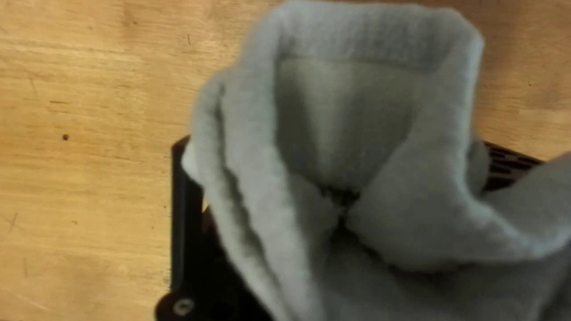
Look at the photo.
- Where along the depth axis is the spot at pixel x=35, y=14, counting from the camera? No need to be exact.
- Around 21 cm
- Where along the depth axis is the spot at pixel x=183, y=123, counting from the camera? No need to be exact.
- Around 23 cm
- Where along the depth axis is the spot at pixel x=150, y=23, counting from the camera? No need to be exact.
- Around 21 cm
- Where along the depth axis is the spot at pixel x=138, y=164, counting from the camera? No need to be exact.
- Around 23 cm
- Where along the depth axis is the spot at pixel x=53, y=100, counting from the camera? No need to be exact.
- Around 22 cm
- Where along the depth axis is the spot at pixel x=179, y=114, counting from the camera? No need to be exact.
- Around 22 cm
